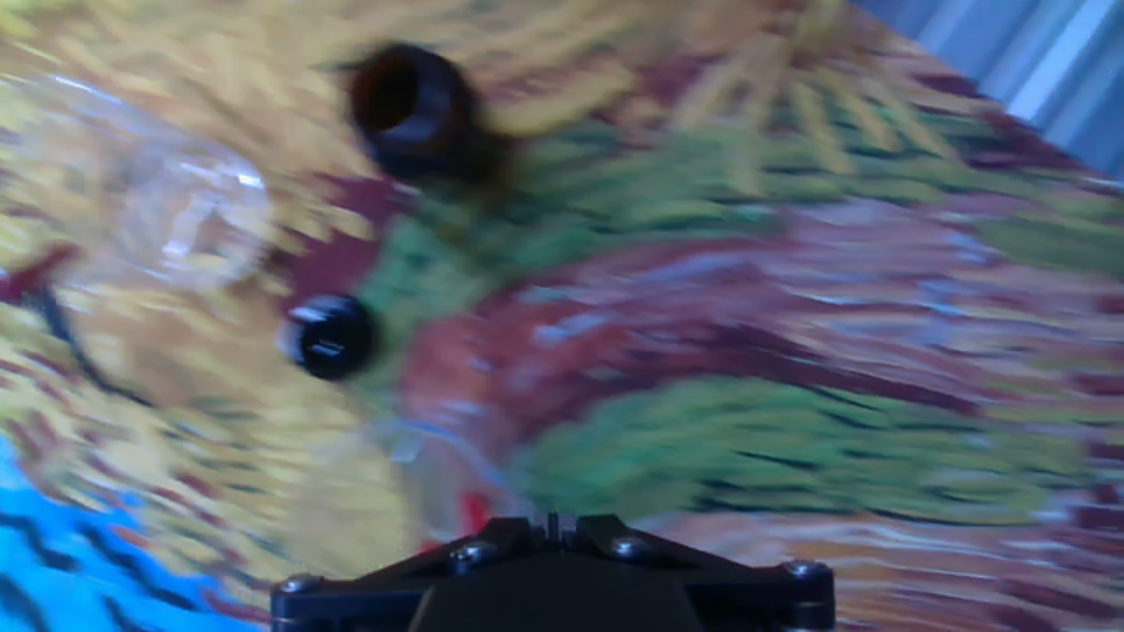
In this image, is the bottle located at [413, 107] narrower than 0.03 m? No.
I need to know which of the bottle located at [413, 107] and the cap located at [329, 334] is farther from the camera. The cap.
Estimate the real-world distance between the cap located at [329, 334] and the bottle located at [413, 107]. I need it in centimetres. 14.3 cm.
